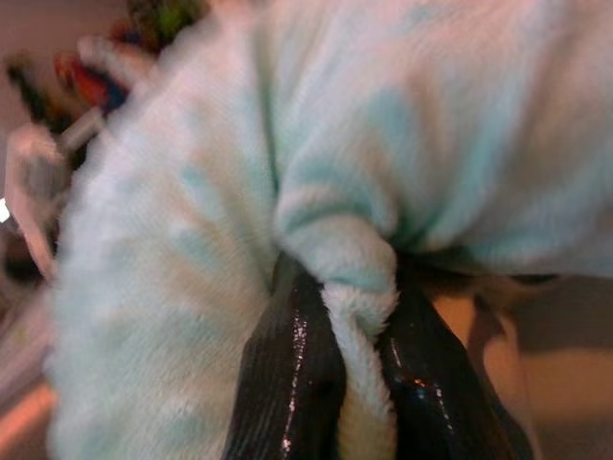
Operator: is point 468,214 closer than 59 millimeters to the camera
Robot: No.
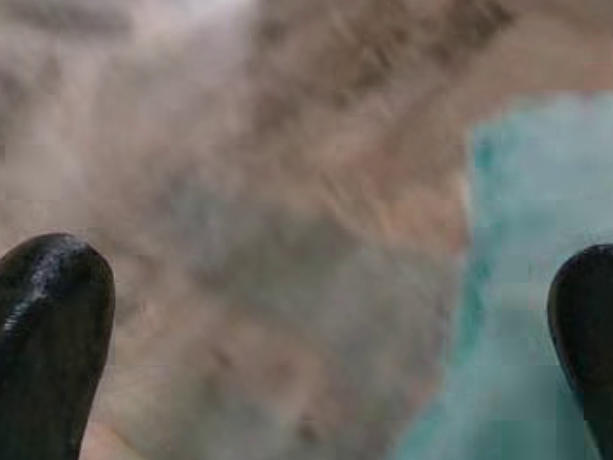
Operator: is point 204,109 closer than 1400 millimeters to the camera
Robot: Yes.
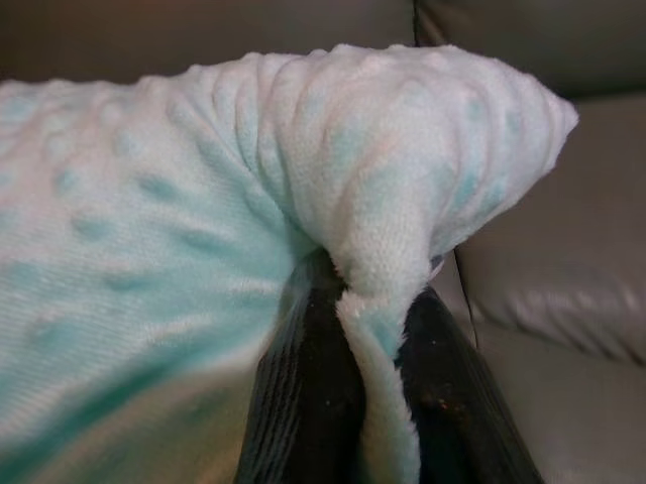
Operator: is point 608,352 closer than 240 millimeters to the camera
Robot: No.
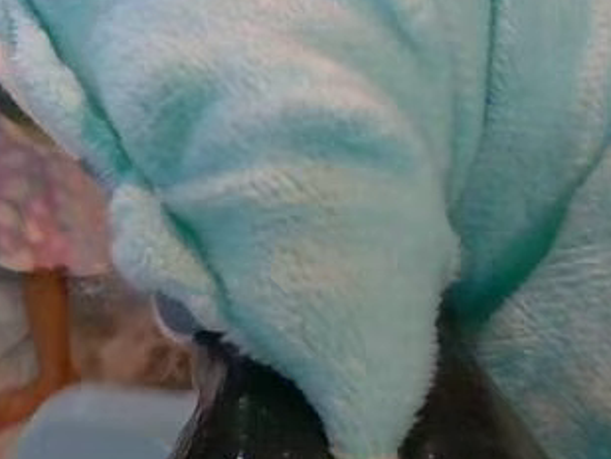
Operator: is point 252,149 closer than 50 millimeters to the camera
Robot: No.
